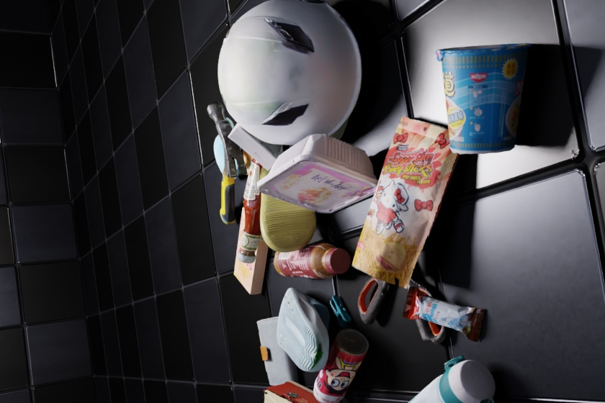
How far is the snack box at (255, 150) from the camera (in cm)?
111.7
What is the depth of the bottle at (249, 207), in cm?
121.2
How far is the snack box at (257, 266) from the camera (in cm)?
131.6
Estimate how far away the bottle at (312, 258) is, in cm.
108.7
